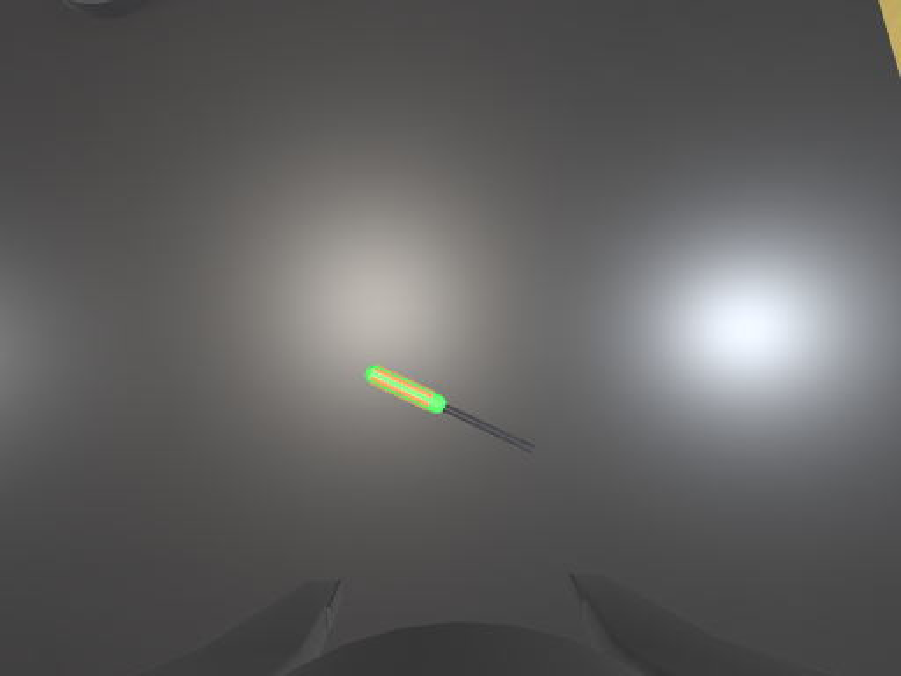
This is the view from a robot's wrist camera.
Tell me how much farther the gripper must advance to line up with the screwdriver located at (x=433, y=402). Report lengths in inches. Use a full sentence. Moving straight along its axis, the tool tip reaches the level of the screwdriver located at (x=433, y=402) after 9.1 in.
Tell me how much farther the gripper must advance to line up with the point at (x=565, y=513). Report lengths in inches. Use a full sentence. Moving straight along its axis, the tool tip reaches the level of the point at (x=565, y=513) after 9.5 in.
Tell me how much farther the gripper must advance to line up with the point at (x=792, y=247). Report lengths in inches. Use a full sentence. Moving straight along its axis, the tool tip reaches the level of the point at (x=792, y=247) after 9.7 in.
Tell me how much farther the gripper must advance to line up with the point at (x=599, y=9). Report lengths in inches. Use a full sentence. Moving straight along its axis, the tool tip reaches the level of the point at (x=599, y=9) after 10.0 in.
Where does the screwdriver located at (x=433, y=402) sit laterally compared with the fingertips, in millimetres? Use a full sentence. Centering the tool tip on the screwdriver located at (x=433, y=402) calls for a sideways translation of 11 mm left.
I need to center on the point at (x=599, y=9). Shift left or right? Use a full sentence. Relative to the gripper, the point at (x=599, y=9) is on the right.
